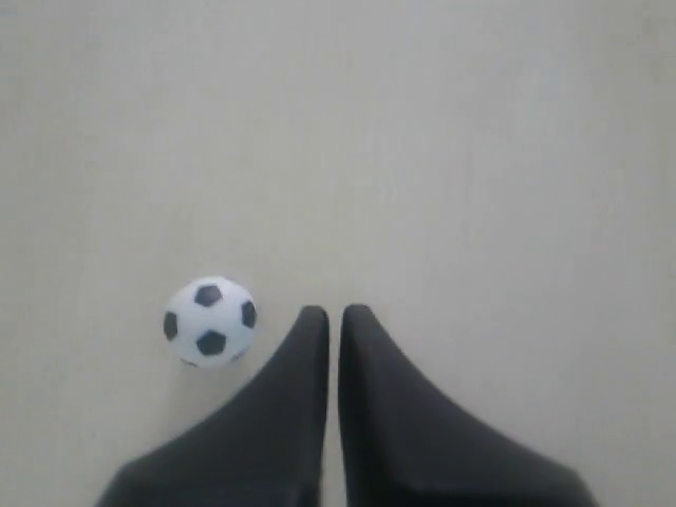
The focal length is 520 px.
**what depth is the soccer ball at
Reply in plain English.**
Roughly 0.186 metres.

**Looking at this photo, what's the depth of pixel (x=221, y=393)? Reply in plain English.**
I'd estimate 0.219 metres.

